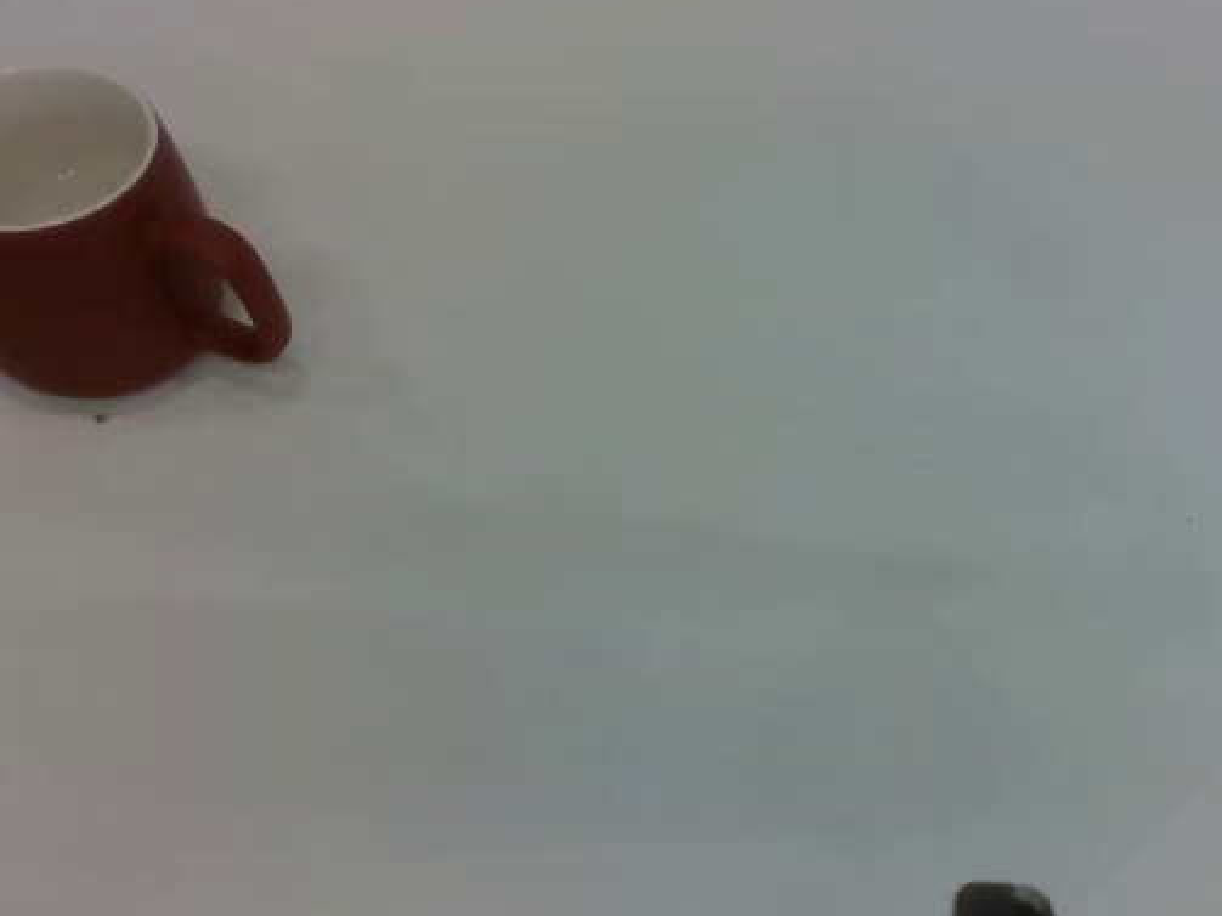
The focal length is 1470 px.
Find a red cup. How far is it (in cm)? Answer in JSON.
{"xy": [115, 266], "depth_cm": 49.3}
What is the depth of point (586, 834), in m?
0.487
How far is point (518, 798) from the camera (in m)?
0.491
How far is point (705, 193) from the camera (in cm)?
62.9
